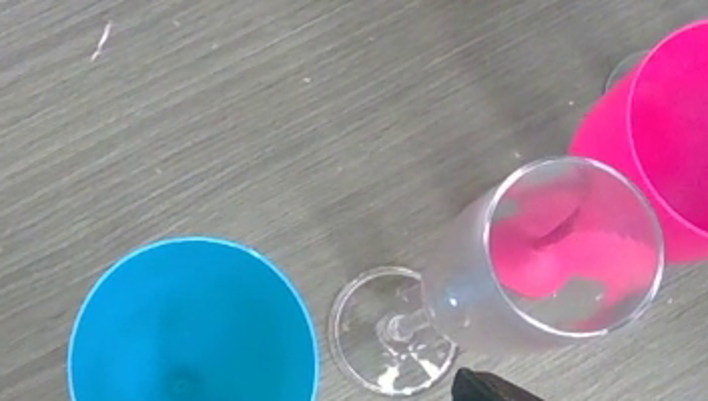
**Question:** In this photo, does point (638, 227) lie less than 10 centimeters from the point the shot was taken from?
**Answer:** No.

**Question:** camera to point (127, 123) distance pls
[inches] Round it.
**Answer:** 18 inches.

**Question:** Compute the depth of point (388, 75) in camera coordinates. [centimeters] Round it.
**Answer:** 50 centimeters.

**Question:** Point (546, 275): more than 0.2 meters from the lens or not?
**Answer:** Yes.

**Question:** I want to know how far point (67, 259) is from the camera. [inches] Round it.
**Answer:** 17 inches.

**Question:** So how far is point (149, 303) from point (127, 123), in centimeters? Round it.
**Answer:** 16 centimeters.

